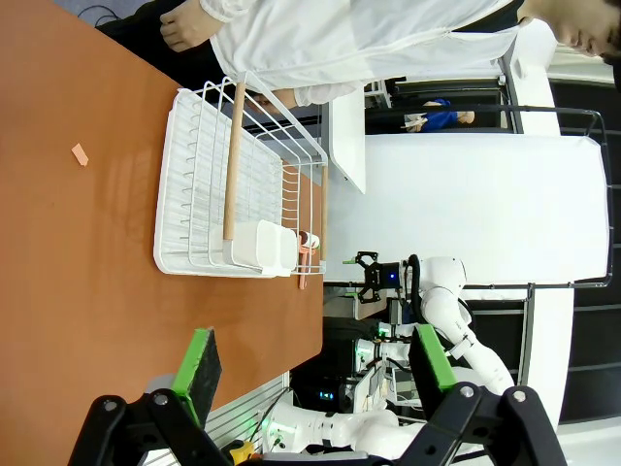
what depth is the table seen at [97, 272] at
approximately 0.381 m
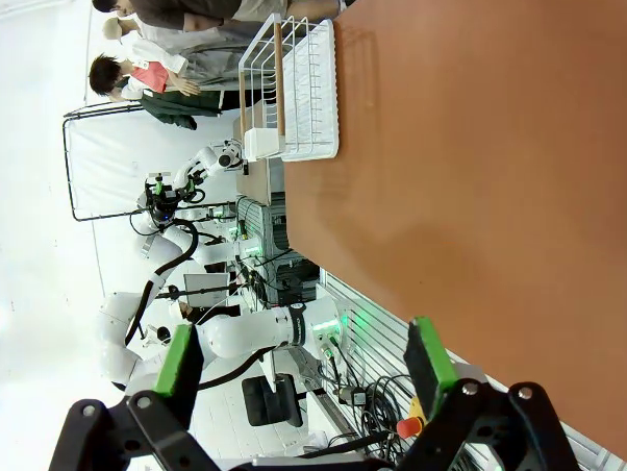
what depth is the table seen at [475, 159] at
approximately 0.439 m
